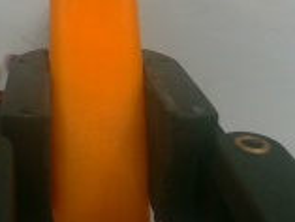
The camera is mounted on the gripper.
Question: Estimate how far from the lens the hand brush located at [96, 32] is. Measure in cm.
Answer: 8 cm

Question: Say the depth of pixel [38, 27]. Measure in cm.
Answer: 16 cm

Question: Which is the far one, pixel [209, 44] or pixel [87, 202]?
Answer: pixel [209, 44]

Question: For this image, determine the depth of pixel [204, 76]. Measure in cm.
Answer: 17 cm

Question: Camera distance of pixel [38, 126], in cm?
Answer: 7 cm

Question: Compute the norm of the vector from the hand brush located at [96, 32] to pixel [224, 2]. Measure in cm.
Answer: 12 cm

